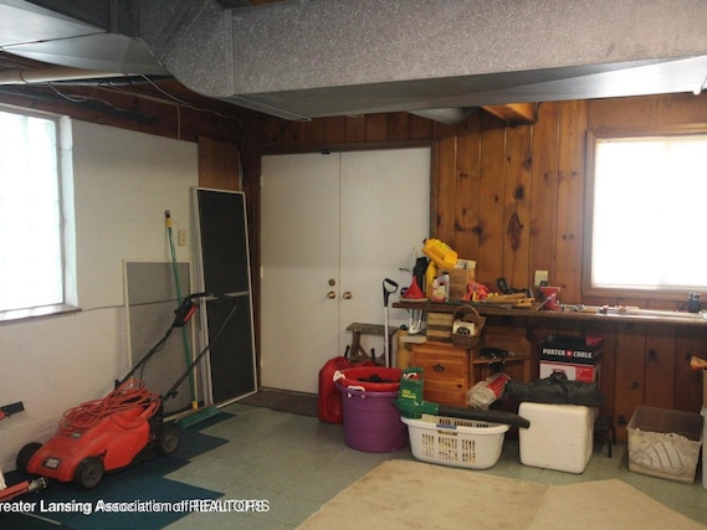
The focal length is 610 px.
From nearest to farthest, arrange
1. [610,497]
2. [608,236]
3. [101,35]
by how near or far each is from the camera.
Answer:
[101,35] < [610,497] < [608,236]

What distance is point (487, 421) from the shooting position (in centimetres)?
355

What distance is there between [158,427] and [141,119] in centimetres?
211

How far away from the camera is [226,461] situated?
3668 millimetres

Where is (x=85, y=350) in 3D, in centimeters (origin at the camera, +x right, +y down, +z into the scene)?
(-171, 55, 384)

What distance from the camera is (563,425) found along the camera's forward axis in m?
3.49

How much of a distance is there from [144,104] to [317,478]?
2815 mm

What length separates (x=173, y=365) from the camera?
4.55 meters

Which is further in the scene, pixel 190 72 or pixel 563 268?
pixel 563 268

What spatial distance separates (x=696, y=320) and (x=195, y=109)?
3.76 m

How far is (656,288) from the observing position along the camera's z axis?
12.5ft

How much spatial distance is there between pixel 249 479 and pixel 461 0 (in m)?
2.72

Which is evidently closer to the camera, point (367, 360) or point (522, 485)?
point (522, 485)

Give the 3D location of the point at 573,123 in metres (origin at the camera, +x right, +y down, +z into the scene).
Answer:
(1.43, -0.92, 3.97)

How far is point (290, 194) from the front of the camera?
5.08 metres

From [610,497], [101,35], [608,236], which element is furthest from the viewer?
[608,236]

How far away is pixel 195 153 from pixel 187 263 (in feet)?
2.91

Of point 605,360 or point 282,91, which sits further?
point 605,360

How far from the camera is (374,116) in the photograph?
467cm

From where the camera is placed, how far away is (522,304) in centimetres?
380

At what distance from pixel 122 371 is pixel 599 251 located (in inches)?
129

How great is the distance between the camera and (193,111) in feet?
15.6

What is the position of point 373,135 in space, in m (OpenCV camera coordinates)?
(0.15, -0.99, 4.67)
